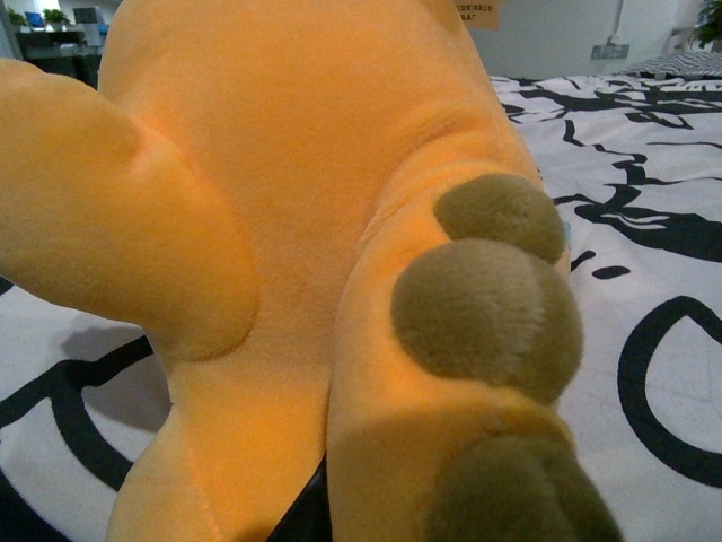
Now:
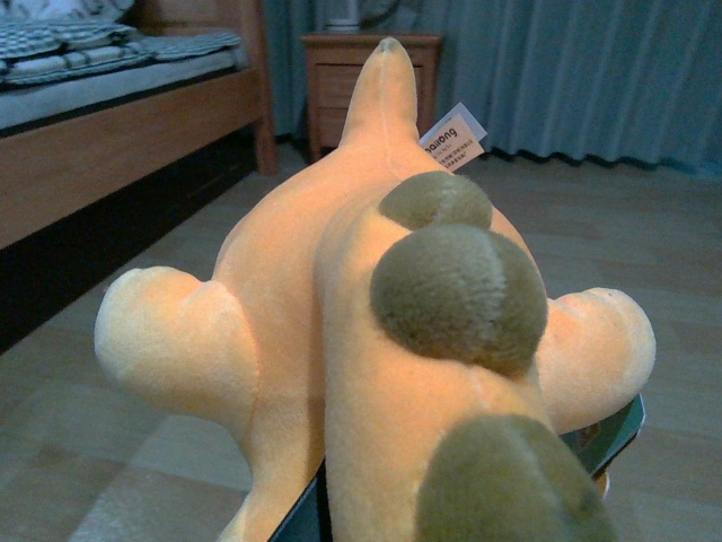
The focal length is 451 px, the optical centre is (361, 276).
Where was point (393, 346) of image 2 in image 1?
moved
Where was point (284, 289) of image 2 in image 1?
moved
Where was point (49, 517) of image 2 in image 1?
out of view
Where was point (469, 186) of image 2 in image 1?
moved
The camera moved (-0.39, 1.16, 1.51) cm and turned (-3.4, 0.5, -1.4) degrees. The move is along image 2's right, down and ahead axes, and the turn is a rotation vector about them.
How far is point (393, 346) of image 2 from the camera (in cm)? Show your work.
Match in image 1: it moved, so can't triangulate
Depth ≈ 6.3 cm
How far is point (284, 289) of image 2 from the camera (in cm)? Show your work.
Match in image 1: it moved, so can't triangulate
Depth ≈ 12.2 cm
